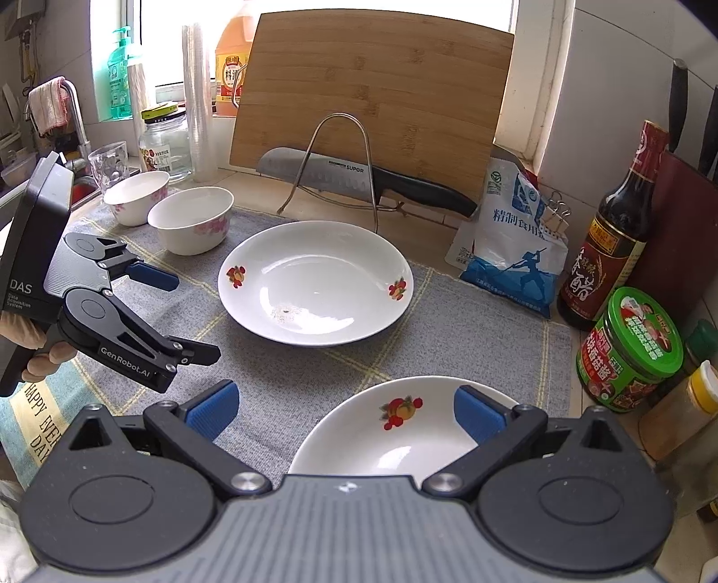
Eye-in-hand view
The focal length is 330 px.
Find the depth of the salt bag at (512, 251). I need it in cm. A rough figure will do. approx. 33 centimeters
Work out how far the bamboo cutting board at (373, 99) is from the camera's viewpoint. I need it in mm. approx. 350 millimeters
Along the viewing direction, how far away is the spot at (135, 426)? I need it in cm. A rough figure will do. approx. 7 centimeters
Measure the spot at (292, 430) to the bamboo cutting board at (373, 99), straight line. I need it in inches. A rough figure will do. approx. 15 inches
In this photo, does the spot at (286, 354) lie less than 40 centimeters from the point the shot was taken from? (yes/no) yes
